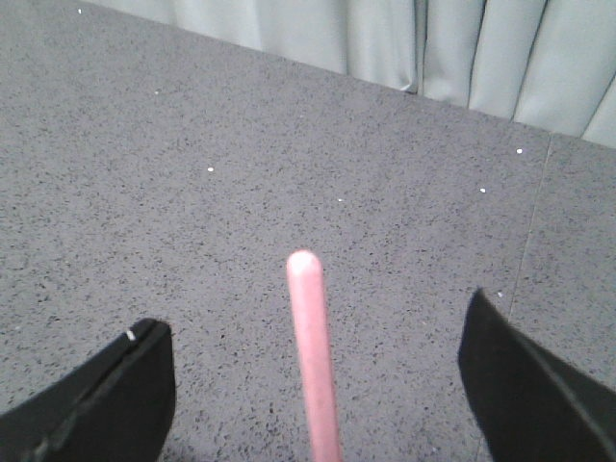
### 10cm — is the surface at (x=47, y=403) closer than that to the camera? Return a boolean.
true

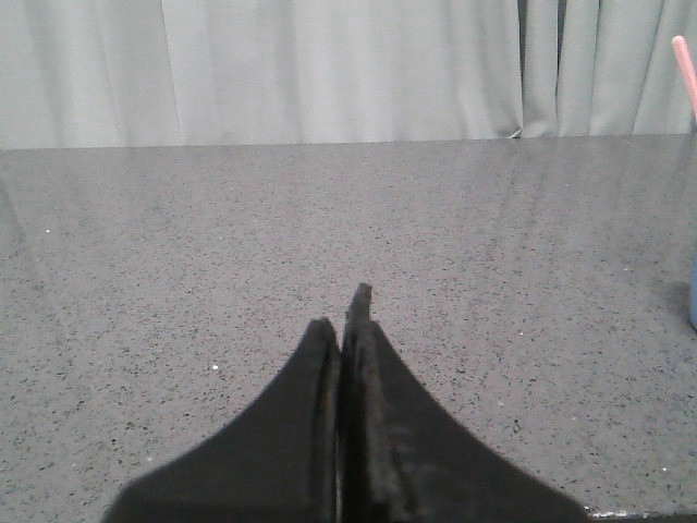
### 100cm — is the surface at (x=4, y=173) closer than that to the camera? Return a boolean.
true

